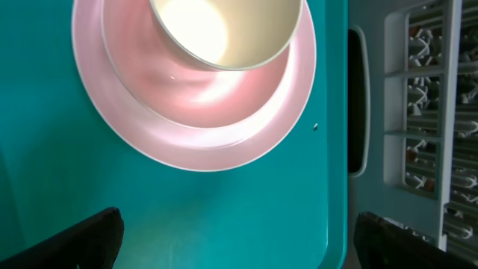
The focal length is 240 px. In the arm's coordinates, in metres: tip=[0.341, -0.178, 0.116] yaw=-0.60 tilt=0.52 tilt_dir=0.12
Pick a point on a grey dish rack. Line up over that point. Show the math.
Grey dish rack: pixel (414, 184)
Going straight down, the gripper lands at: (186, 164)
Gap right in the image ≈ 0.190 m
Gap up in the image ≈ -0.023 m
Image right, in the arm's axes = (cos(yaw), sin(yaw)) = (cos(-0.60), sin(-0.60)) = (0.825, -0.565)
Image up, in the arm's axes = (-sin(yaw), cos(yaw)) = (0.565, 0.825)
Move = gap right × image right + gap up × image up = 0.190 × (0.825, -0.565) + (-0.023) × (0.565, 0.825) = (0.144, -0.126) m
Goal = tip + move = (0.341, -0.178) + (0.144, -0.126) = (0.485, -0.304) m
Distance to move = √(0.144² + (-0.126)²) = 0.191 m
Already lined up (within 0.02 m)? 0.191 ≥ 0.02, so no
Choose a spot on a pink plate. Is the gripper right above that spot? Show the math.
Pink plate: pixel (226, 144)
Going straight down, the gripper lands at: (186, 164)
Gap right in the image ≈ 0.037 m
Gap up in the image ≈ 0.011 m
Image right, in the arm's axes = (cos(yaw), sin(yaw)) = (cos(-0.60), sin(-0.60)) = (0.825, -0.565)
Image up, in the arm's axes = (-sin(yaw), cos(yaw)) = (0.565, 0.825)
Move = gap right × image right + gap up × image up = 0.037 × (0.825, -0.565) + 0.011 × (0.565, 0.825) = (0.037, -0.012) m
Goal = tip + move = (0.341, -0.178) + (0.037, -0.012) = (0.378, -0.190) m
Distance to move = √(0.037² + (-0.012)²) = 0.039 m
Lined up (within 0.02 m)? 0.039 ≥ 0.02, so no
